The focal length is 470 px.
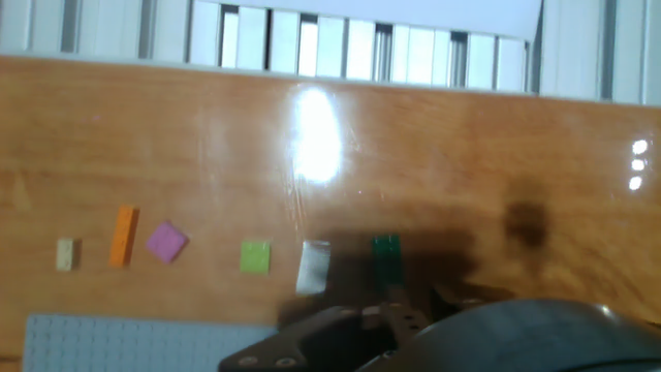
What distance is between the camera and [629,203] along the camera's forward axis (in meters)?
0.28

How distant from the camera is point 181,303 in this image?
0.871ft

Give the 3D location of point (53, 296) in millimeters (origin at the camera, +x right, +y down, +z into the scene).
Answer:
(-160, 61, 264)

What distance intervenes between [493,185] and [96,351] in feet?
0.80

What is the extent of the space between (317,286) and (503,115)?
0.15 meters

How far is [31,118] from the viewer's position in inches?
10.53

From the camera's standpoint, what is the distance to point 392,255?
0.27 meters

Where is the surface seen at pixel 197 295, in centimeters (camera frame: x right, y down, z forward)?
(-7.9, 6.1, 26.6)

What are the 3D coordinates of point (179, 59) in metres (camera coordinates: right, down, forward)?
(-0.092, -0.075, 0.274)

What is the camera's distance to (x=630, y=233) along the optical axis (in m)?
0.28

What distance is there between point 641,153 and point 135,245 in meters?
0.30

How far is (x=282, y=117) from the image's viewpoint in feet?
0.89

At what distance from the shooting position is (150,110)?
0.27m

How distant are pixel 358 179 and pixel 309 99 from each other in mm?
55

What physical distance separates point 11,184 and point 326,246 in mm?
182

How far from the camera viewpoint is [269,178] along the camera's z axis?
271 mm

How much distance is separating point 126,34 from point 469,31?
7.95 inches

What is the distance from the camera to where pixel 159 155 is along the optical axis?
0.883ft
